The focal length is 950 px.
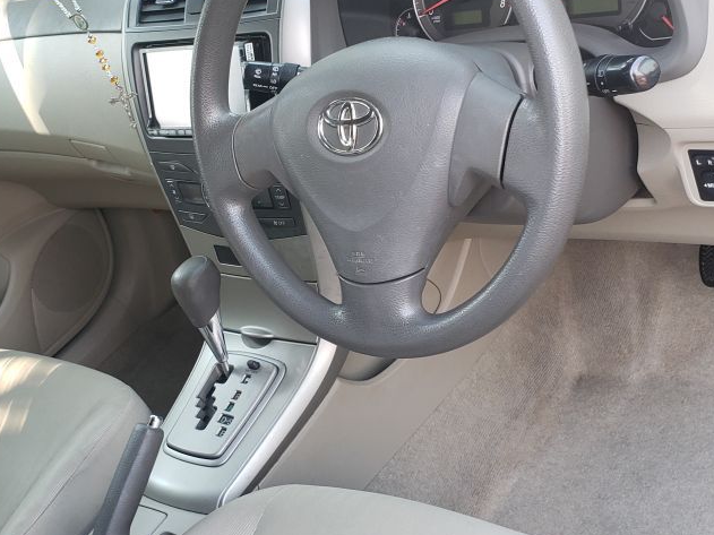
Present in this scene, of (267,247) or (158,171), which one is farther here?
(158,171)

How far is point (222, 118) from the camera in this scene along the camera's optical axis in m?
1.15

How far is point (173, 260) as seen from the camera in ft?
8.04

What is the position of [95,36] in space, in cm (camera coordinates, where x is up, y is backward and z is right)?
(40, -161, -45)

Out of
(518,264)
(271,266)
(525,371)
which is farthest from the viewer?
(525,371)

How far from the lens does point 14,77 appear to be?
1.80 metres

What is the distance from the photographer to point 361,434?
1.63m

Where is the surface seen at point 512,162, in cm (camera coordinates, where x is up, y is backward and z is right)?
(10, -94, 15)

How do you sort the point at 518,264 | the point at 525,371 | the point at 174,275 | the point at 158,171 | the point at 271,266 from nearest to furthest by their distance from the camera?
the point at 518,264 → the point at 271,266 → the point at 174,275 → the point at 158,171 → the point at 525,371

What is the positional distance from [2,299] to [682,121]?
1.62m

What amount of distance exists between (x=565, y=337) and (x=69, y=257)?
1221 millimetres

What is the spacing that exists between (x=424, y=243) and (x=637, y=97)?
39cm

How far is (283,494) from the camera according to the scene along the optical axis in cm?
109

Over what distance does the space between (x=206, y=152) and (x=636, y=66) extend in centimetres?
50

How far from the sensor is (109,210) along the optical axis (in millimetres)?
2402

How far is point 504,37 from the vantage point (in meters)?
1.25

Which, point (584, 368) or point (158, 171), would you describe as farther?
point (584, 368)

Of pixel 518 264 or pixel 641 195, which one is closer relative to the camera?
pixel 518 264

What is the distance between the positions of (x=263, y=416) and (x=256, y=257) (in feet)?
1.37

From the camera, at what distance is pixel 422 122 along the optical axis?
3.15 ft

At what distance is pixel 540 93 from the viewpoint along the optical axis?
0.91 metres

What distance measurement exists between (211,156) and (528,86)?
396mm

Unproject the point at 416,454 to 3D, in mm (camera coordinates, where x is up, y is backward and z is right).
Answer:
(-344, -1757, 110)
